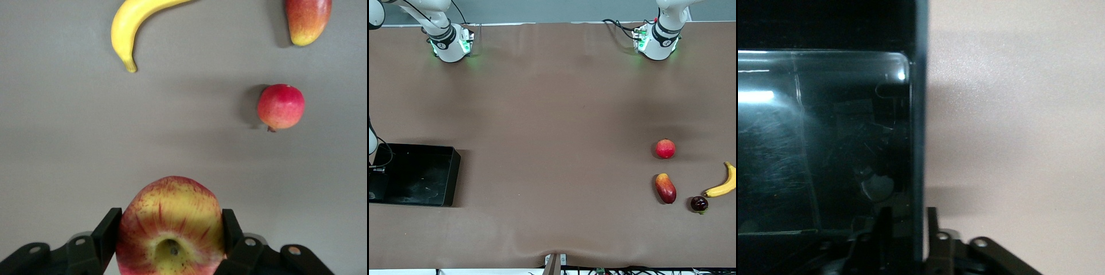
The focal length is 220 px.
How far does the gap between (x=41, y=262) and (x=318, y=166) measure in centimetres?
52.6

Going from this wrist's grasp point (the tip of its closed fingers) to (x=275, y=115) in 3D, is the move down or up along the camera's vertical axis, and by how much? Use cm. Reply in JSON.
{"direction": "up", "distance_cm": 10.4}

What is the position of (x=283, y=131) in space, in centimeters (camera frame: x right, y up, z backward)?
(20.2, 1.7, -45.6)

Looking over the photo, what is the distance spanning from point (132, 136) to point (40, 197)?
263mm

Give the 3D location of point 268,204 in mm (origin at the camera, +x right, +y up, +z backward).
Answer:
(193, -152, -517)

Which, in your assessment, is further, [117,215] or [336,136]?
[336,136]

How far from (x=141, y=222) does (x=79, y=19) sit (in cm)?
39.2

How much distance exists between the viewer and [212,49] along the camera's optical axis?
40.0 centimetres

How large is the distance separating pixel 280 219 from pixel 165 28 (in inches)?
19.26

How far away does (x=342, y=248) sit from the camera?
1.867 feet

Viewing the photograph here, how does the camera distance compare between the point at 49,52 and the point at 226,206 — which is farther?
the point at 226,206

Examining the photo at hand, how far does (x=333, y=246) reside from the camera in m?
0.566

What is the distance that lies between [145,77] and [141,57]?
0.036 meters

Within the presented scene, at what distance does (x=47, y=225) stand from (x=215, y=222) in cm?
54.5

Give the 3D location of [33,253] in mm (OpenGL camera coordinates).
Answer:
(-68, -51, -99)

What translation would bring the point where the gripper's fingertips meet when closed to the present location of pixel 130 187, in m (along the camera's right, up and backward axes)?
(-0.113, -0.042, -0.329)

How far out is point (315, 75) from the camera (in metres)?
0.419

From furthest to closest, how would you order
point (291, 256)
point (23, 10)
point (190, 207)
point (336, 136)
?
1. point (336, 136)
2. point (23, 10)
3. point (190, 207)
4. point (291, 256)

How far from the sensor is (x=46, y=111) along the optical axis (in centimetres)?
43.2

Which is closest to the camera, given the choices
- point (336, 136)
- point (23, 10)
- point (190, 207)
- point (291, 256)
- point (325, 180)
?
point (291, 256)

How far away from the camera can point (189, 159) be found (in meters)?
0.474

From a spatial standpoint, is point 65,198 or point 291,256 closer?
point 291,256

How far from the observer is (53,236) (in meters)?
0.536

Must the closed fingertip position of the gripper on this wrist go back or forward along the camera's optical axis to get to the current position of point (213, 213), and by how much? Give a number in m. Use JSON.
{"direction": "back", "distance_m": 0.032}

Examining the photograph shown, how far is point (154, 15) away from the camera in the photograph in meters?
0.380

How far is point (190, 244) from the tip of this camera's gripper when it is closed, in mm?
42

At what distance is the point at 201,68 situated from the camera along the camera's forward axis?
41.1cm
